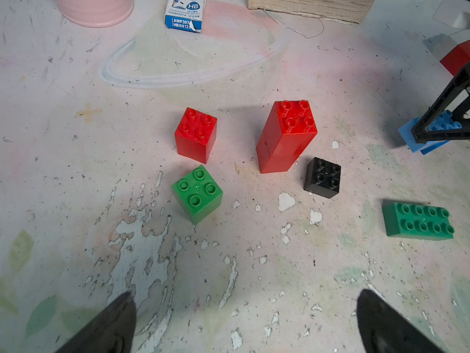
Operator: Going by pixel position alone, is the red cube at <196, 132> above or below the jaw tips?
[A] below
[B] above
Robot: [B] above
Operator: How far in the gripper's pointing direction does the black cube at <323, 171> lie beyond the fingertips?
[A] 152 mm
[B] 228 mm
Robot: [A] 152 mm
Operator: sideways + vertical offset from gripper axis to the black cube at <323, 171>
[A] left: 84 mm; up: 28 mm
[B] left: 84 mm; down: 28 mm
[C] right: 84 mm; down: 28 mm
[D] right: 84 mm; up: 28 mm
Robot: [C] right: 84 mm; down: 28 mm
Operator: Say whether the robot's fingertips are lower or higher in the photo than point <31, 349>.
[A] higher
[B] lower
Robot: [A] higher
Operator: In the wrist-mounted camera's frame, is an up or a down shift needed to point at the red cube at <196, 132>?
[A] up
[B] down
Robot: [A] up
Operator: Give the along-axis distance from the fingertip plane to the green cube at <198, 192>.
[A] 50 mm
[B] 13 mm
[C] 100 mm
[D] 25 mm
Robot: [C] 100 mm
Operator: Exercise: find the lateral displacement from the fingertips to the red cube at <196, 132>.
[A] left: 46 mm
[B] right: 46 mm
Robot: [A] left: 46 mm
